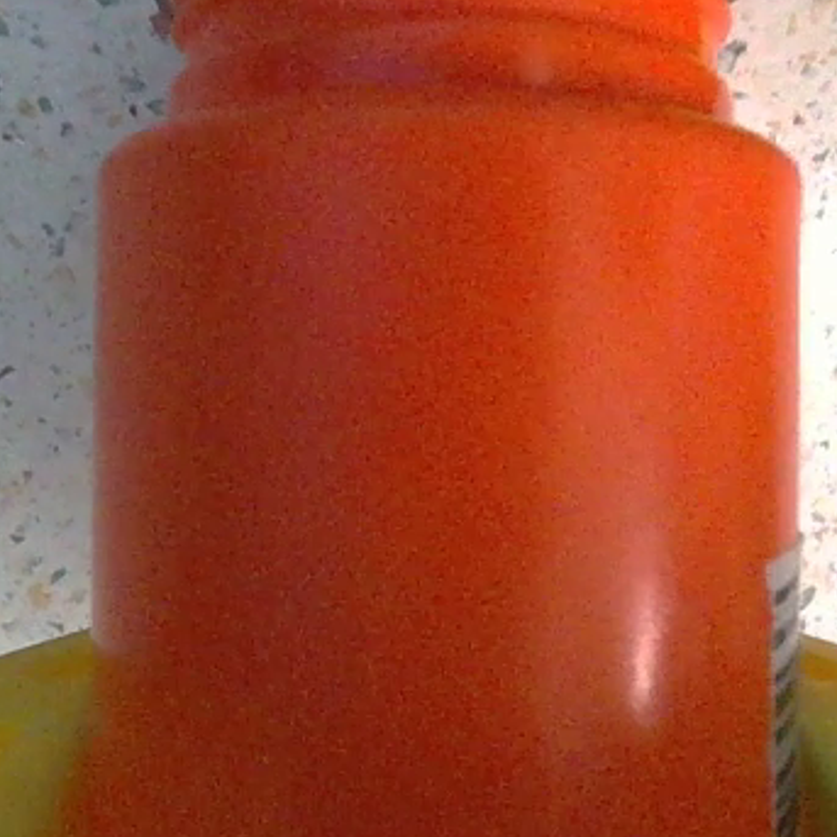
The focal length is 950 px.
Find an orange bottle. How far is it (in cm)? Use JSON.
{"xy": [450, 474], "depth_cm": 5.0}
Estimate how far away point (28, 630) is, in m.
0.136
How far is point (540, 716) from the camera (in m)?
0.051
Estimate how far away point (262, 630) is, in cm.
5.1
